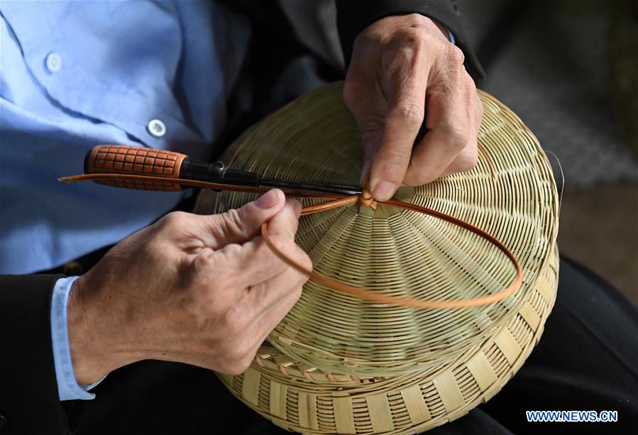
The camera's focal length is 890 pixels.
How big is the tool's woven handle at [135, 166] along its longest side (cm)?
6.2 cm
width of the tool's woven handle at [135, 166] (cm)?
2.7 cm
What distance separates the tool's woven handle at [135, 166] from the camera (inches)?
23.0 in
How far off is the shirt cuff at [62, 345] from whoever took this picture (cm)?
55.0 cm
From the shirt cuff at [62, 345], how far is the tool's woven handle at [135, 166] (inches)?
4.8 in
